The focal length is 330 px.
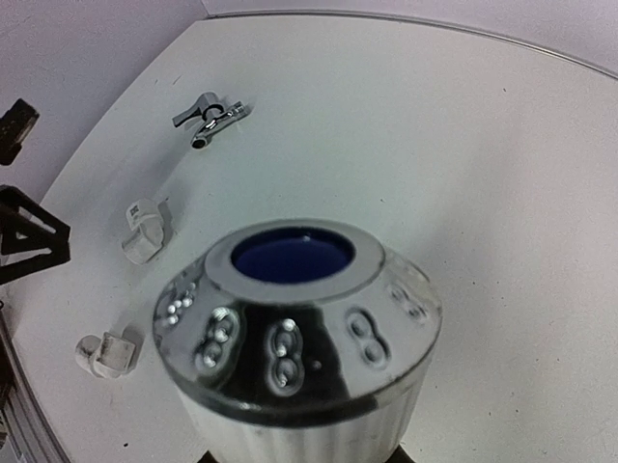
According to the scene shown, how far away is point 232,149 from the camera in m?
0.367

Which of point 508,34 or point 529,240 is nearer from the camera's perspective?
point 529,240

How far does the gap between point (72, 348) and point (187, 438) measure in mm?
199

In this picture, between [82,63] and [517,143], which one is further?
[82,63]

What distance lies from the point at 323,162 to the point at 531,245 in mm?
203

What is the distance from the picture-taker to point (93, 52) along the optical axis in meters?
0.489

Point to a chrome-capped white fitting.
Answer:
(294, 328)

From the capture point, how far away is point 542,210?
0.747ft

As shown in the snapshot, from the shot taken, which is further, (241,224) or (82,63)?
(82,63)

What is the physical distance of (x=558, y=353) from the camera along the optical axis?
0.179 m

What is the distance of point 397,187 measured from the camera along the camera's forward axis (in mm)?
280

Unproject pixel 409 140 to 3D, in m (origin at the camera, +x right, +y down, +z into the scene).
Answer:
(0.103, -0.087, 0.298)

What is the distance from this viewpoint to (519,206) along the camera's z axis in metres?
0.236

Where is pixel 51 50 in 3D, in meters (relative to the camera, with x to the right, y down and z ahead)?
(-0.452, -0.328, 0.420)

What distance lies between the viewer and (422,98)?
31.6 cm

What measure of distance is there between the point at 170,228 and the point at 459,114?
1.067ft

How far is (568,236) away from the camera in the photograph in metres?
0.211

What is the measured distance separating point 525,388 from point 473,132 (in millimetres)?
228
